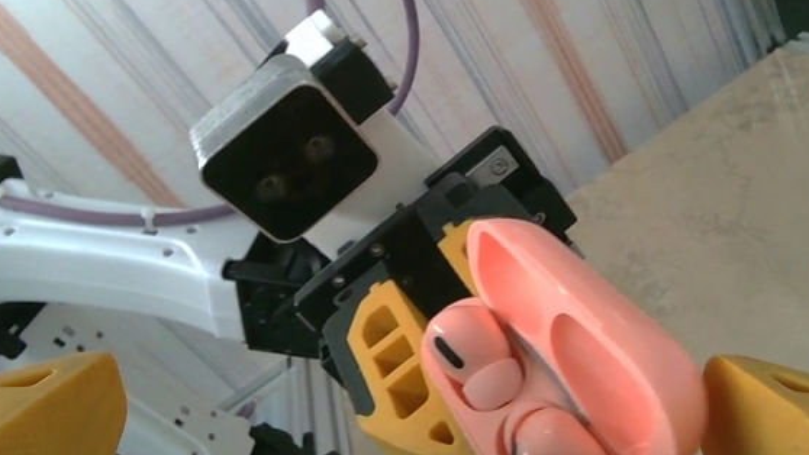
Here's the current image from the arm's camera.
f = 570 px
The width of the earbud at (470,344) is 1.4 cm.
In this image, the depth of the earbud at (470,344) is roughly 11.2 cm.
